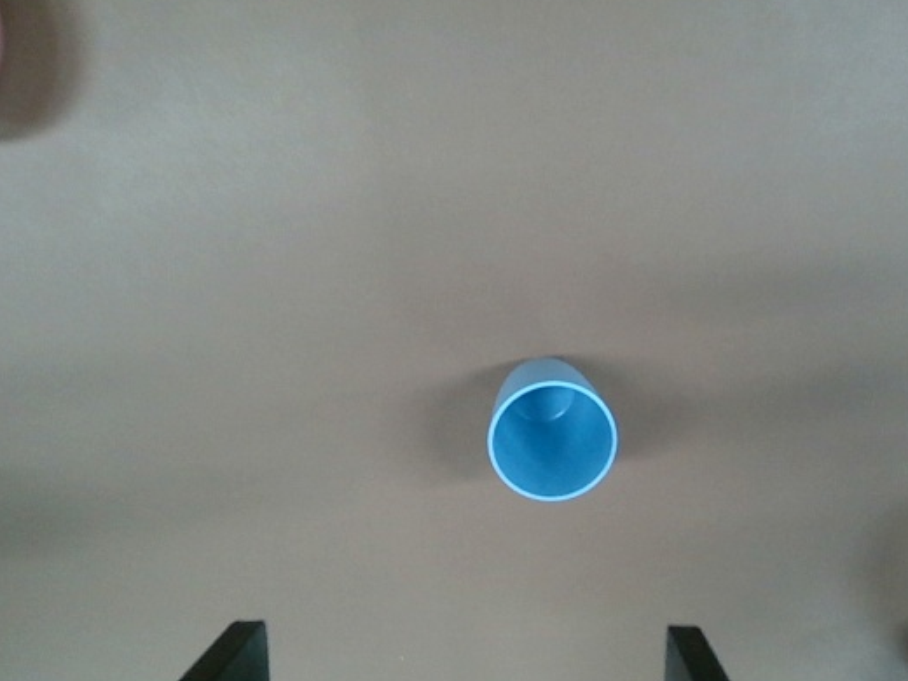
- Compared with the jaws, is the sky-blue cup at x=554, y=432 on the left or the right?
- Right.
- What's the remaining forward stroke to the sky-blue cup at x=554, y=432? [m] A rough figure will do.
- About 0.33m.
